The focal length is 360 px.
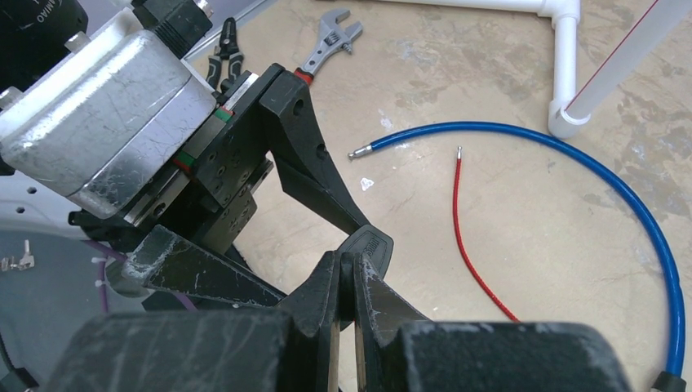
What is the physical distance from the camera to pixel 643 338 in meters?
0.376

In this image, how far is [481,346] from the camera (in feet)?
0.102

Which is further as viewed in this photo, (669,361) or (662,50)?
(662,50)

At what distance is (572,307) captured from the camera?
0.392m

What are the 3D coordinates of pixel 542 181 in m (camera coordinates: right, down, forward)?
(0.236, -0.024, 0.438)

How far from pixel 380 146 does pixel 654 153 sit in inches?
13.37

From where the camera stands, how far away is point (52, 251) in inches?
18.34

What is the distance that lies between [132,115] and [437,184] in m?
0.402

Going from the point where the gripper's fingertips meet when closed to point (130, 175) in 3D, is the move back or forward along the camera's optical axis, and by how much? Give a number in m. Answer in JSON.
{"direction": "back", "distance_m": 0.066}

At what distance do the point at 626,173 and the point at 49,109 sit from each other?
53.7 cm

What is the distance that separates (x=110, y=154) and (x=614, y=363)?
0.094 m

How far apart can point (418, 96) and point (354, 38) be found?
0.136 metres

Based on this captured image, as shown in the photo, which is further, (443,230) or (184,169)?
(443,230)

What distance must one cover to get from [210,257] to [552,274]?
0.392m

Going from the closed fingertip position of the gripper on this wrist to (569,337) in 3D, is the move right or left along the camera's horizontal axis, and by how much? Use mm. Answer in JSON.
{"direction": "right", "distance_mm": 22}

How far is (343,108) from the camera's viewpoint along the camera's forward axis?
1.629ft

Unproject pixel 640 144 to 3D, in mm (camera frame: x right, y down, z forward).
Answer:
(363, -71, 440)

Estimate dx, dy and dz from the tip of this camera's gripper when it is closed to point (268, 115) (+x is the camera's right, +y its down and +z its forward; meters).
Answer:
(-0.033, -0.062, 0.002)

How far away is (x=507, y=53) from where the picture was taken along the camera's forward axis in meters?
0.498

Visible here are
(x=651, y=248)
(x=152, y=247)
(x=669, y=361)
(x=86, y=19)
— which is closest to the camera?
(x=152, y=247)

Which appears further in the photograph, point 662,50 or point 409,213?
point 662,50

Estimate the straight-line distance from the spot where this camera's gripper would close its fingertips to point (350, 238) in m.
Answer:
0.041

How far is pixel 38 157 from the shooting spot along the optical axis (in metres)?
0.071

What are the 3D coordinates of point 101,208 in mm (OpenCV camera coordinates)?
(-58, 2, 81)

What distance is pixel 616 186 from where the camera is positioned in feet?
1.384

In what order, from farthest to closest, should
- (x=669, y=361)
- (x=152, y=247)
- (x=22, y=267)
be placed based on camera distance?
(x=22, y=267), (x=669, y=361), (x=152, y=247)

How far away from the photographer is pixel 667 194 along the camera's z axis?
0.418m
